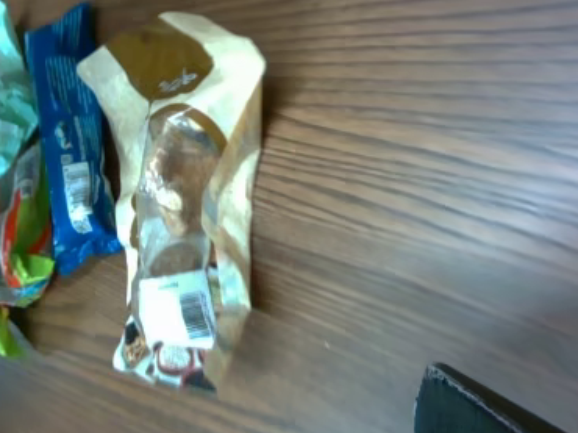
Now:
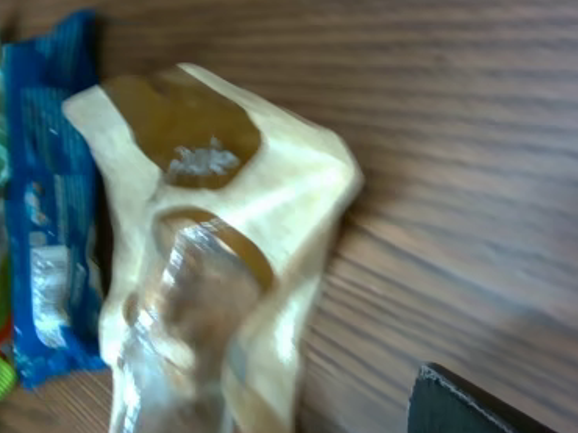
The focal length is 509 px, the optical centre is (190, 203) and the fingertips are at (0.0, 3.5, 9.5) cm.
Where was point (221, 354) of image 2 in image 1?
[198, 199]
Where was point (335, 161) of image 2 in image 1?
[252, 59]
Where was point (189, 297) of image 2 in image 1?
[176, 163]
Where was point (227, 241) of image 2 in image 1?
[195, 119]
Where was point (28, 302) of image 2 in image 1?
[64, 202]
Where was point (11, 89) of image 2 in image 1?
[36, 60]
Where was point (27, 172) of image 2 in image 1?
[54, 116]
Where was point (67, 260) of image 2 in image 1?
[89, 171]
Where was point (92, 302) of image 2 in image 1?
[108, 204]
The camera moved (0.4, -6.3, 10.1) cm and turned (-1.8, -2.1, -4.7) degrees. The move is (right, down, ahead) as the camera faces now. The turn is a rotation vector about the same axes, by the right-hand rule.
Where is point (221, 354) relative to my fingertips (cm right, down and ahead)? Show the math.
Match in image 1: (198, 199)
Lens distortion: small
Corrected for the turn = (198, 199) rotated by (1.8, 2.1, 4.7) degrees = (218, 184)
Shift in y = 184 − 354 = -170 px
Pixels from centre = 184 − 203 = -19 px
Depth = (focal length × move down − pixels from centre × move ahead) / shift = (509 × (-6.3) − (-19) × 10.1) / (-170) = (-3206.7 − (-191.9)) / (-170) = -3014.8 / (-170) = 17.7 cm
Right of the camera = (x − centre x) × depth / focal length = (221 − 190) × 17.7 / 509 = 1.1 cm
Down from the camera = (y − centre y) × depth / focal length = (354 − 203) × 17.7 / 509 = 5.3 cm
Offset = (right, down, depth) − fingertips = (1.1, 5.3, 17.7) − (0.0, 3.5, 9.5) = (1.1, 1.8, 8.2) cm
If I closed now, would that point be between the fingertips? no
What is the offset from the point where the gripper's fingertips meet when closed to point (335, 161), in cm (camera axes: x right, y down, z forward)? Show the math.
Match in image 1: (252, 59)
Lens distortion: small
Corrected for the turn = (252, 59) rotated by (1.8, 2.1, 4.7) degrees = (284, 47)
Shift in y = 47 − 161 = -114 px
Pixels from centre = 47 − 203 = -156 px
Depth = (focal length × move down − pixels from centre × move ahead) / shift = (509 × (-6.3) − (-156) × 10.1) / (-114) = (-3206.7 − (-1575.6)) / (-114) = -1631.1 / (-114) = 14.3 cm
Right of the camera = (x − centre x) × depth / focal length = (335 − 190) × 14.3 / 509 = 4.1 cm
Down from the camera = (y − centre y) × depth / focal length = (161 − 203) × 14.3 / 509 = -1.2 cm
Offset = (right, down, depth) − fingertips = (4.1, -1.2, 14.3) − (0.0, 3.5, 9.5) = (4.1, -4.7, 4.8) cm
If I closed now, would that point be between the fingertips? no
